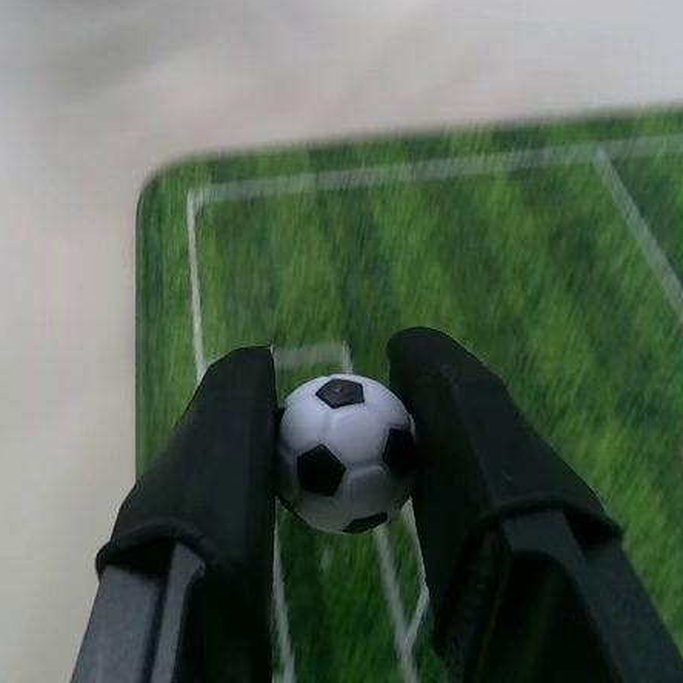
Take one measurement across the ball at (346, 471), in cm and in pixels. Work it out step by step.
Real size ≈ 2.1 cm
Edge pixels: (346, 374), (346, 533)
Size in the image = 533 − 374 = 159 px
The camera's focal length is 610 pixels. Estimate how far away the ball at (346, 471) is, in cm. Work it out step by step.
Distance = focal length × real size ÷ size in the image = 610 × 2.1 ÷ 159 = 8.1 cm
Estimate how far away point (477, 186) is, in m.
0.158
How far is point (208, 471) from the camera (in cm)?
6.5
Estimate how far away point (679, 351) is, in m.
0.131
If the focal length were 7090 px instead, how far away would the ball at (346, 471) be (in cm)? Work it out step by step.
Distance = focal length × real size ÷ size in the image = 7090 × 2.1 ÷ 159 = 93.6 cm
